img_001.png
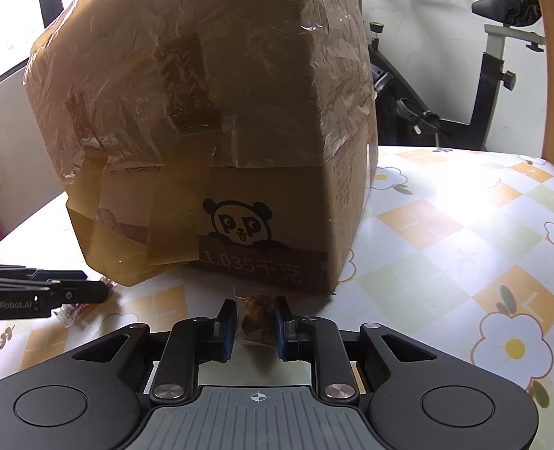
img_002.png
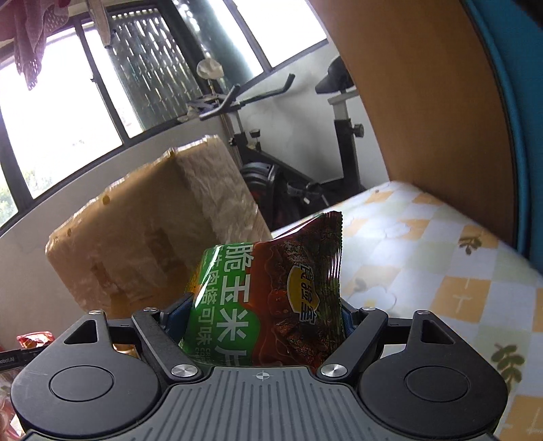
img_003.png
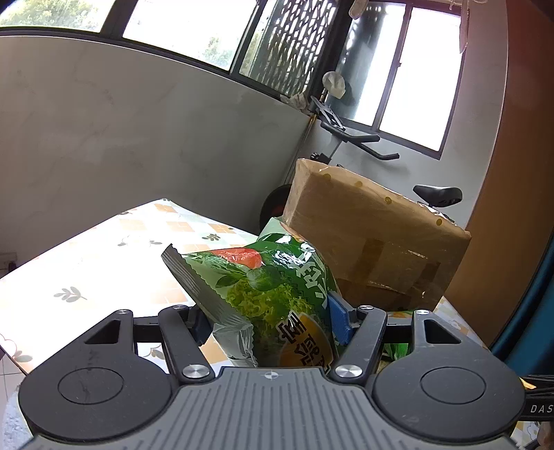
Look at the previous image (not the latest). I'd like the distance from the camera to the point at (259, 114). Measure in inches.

57.3 in

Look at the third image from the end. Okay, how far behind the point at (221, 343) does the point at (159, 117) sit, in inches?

2.2 in

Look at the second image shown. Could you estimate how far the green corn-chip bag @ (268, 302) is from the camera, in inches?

4.0 in

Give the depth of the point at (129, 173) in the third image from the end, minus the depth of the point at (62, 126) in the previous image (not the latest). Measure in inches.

-36.8 in

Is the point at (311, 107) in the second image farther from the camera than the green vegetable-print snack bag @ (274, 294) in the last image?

Yes

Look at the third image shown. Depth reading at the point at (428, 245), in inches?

13.3 in

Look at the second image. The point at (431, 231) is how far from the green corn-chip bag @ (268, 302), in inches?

11.8 in

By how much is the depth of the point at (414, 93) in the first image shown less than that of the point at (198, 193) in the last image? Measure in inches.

19.6 in

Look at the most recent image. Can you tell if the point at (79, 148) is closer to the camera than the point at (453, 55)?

Yes

